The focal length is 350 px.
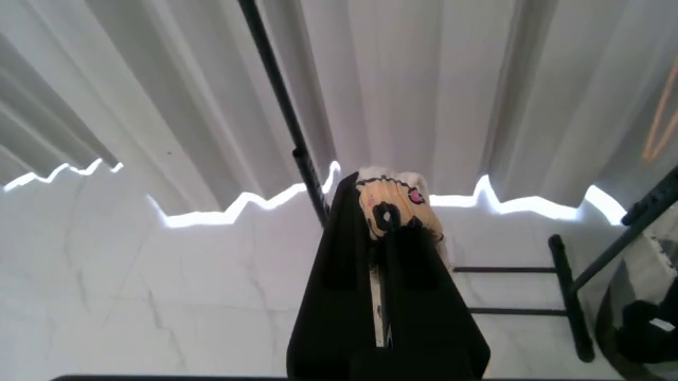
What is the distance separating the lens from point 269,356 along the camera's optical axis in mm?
1152

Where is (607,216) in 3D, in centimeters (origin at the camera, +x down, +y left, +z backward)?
(8.3, -97.2, -123.5)

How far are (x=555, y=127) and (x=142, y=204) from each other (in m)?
1.667

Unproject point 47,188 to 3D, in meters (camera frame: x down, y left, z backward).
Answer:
(-0.021, 1.425, -1.700)

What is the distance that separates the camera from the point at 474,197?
1.369 metres

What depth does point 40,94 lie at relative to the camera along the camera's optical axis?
1.332m

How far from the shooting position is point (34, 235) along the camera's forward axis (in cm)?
156.7

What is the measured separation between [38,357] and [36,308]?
205 mm

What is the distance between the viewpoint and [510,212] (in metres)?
1.310

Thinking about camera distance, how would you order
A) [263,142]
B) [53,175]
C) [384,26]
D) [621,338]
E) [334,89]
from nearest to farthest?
1. [621,338]
2. [384,26]
3. [334,89]
4. [263,142]
5. [53,175]

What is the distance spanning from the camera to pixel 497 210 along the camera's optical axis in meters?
1.324

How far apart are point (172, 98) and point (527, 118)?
1.156 m

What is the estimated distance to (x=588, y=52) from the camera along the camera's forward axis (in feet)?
2.916

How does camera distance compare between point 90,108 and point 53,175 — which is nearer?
point 90,108

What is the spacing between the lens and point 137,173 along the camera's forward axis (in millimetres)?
1393

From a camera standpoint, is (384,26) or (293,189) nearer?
(384,26)

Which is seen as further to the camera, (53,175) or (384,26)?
(53,175)

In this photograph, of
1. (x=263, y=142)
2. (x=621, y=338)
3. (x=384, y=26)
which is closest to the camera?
(x=621, y=338)

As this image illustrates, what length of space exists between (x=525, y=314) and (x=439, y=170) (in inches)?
22.27

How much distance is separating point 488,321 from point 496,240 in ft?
0.966

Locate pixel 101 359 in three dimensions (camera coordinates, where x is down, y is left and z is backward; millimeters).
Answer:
(584, 825, -1212)

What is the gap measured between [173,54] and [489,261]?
1248 millimetres

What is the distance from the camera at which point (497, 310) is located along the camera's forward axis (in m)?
1.130
